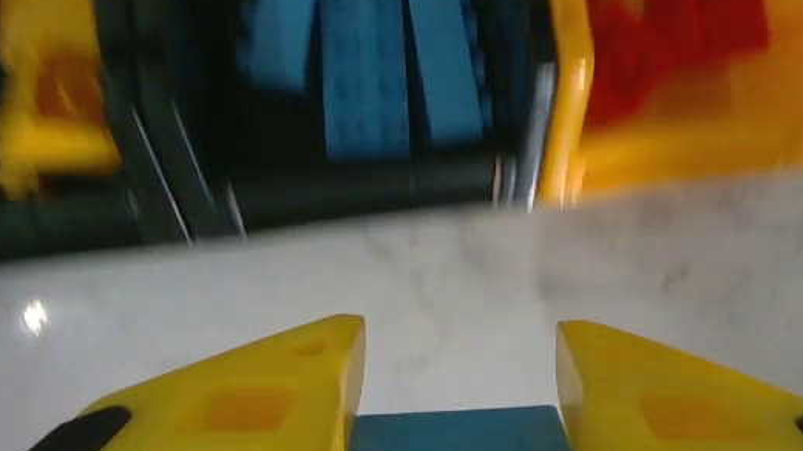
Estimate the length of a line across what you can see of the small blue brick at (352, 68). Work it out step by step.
Physical size ~ 3.1 cm
Edges: (323, 70), (405, 66)
Size in pixels = sqrt((405 - 323)**2 + (70 - 66)**2) = 82 px
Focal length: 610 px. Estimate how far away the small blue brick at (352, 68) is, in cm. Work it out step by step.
Depth = focal length * physical size / size in pixels = 610 * 3.1 / 82 = 23.1 cm
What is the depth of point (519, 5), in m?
0.18
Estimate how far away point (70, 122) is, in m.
0.18
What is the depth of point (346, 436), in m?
0.08
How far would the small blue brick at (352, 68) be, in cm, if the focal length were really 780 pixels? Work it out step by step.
Depth = focal length * physical size / size in pixels = 780 * 3.1 / 82 = 29.5 cm
